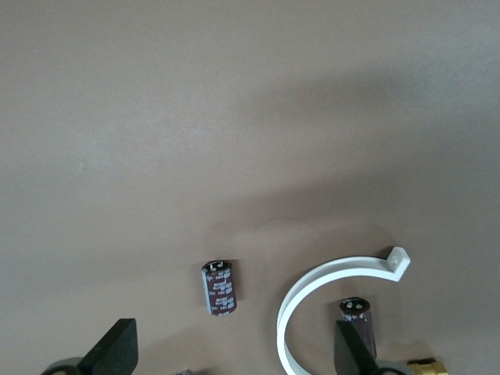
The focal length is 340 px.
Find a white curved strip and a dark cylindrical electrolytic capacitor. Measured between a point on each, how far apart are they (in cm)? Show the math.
White curved strip: pixel (389, 268), depth ~ 31.5 cm
Dark cylindrical electrolytic capacitor: pixel (217, 287), depth ~ 31.6 cm
Gap in the image plane ~ 16.2 cm
Depth gap = 31.6 - 31.5 = 0.1 cm
Distance = sqrt(gap in the image plane**2 + depth gap**2) = sqrt(16.2**2 + 0.1**2) = 16.2 cm
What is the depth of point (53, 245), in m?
0.341
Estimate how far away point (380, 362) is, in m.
0.364
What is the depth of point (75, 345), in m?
0.373
